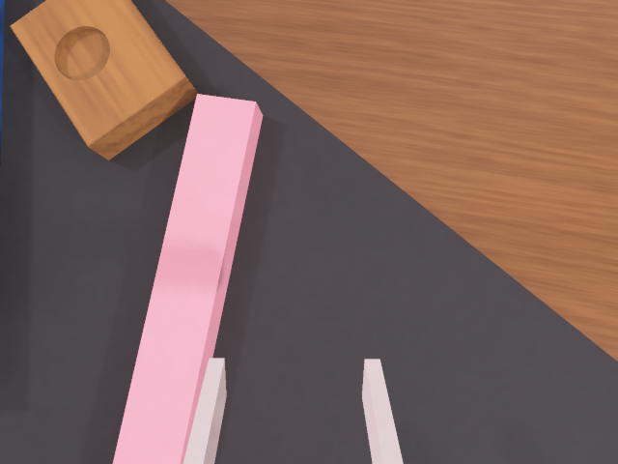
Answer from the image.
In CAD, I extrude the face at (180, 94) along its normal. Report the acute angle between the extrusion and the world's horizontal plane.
0 degrees
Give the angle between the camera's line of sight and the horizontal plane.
78 degrees
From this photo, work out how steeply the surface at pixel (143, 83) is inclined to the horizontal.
0 degrees
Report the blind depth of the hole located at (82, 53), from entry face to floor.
5 mm
